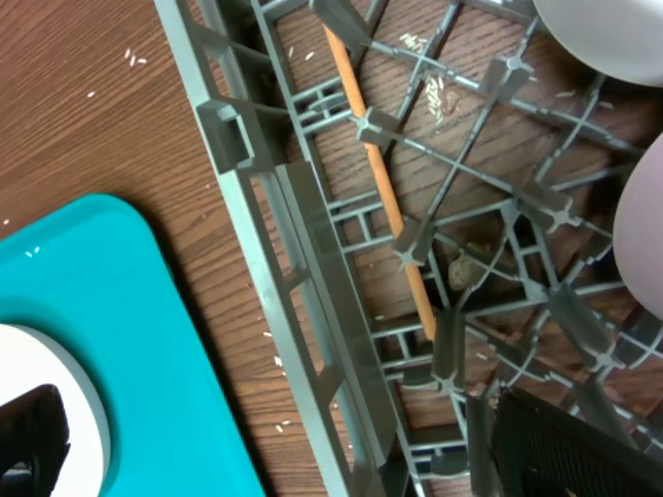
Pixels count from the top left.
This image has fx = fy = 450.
From which side should air be blown at the white bowl @ (649, 40) to move it away from the photo's middle, left or right?
A: left B: right
A
Which side of centre would the white bowl @ (649, 40) appear on in a copy of this photo wrongly mirrored left-to-right twice, right or left?
A: right B: left
A
